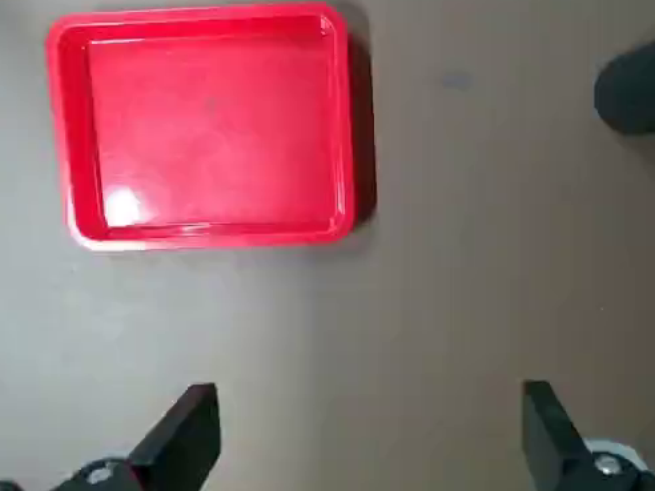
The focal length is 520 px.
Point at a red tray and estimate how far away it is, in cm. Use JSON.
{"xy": [204, 117], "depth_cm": 59.6}
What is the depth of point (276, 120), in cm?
59.5
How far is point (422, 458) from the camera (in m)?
0.641
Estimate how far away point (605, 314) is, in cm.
61.8
